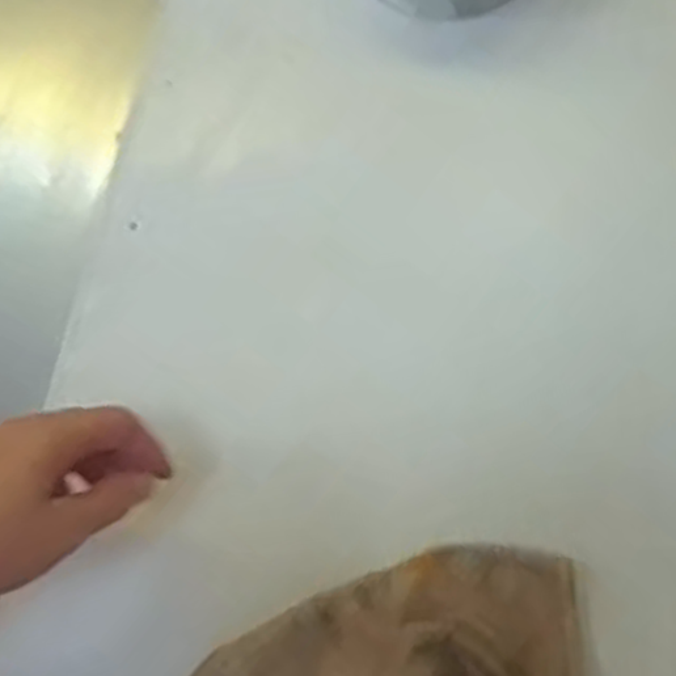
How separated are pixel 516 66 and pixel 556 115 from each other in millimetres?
40

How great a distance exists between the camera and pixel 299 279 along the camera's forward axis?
624mm

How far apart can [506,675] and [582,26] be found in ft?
1.280

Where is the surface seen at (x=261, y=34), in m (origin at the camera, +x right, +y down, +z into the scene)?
(-0.047, -0.185, 0.645)

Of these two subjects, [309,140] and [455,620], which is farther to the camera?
[309,140]

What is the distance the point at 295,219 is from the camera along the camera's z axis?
63.1 centimetres

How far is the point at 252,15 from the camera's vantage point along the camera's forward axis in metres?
0.647

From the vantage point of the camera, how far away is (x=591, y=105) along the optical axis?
633 millimetres

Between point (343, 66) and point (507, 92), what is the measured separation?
101 mm

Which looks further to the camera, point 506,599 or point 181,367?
point 181,367

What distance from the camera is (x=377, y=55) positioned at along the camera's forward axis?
645 millimetres

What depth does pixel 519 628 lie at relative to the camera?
1.721ft

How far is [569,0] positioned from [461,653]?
15.72 inches

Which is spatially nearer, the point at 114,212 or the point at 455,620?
the point at 455,620

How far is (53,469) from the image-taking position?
0.449 meters

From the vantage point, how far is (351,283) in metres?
0.624

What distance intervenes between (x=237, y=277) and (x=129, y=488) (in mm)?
180

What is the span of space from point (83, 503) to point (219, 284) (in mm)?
195

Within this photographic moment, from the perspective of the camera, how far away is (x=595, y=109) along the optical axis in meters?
0.632

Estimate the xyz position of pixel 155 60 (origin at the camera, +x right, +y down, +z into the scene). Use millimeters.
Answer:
(-112, -169, 642)

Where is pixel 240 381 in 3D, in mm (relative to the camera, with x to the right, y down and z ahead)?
(-57, 26, 601)
